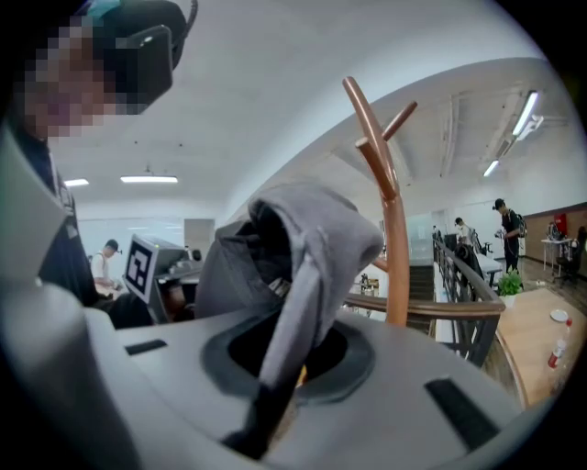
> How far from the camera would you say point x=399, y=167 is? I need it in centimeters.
355.6 centimeters
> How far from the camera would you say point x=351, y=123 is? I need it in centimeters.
80.5 centimeters
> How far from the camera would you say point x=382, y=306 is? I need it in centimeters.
65.2 centimeters
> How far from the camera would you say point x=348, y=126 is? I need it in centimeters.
83.4 centimeters
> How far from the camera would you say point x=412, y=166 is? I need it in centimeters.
341.7 centimeters
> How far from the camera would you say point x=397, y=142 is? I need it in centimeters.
258.0 centimeters
